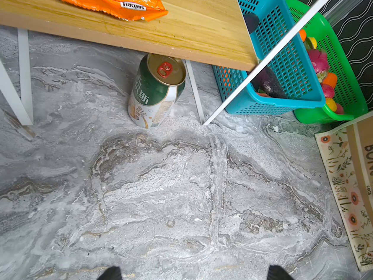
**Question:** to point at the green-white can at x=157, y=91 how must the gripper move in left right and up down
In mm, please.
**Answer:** 47 millimetres to the left and 52 millimetres up to line up with the green-white can at x=157, y=91.

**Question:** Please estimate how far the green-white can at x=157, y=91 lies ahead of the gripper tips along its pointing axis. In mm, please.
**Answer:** About 210 millimetres.

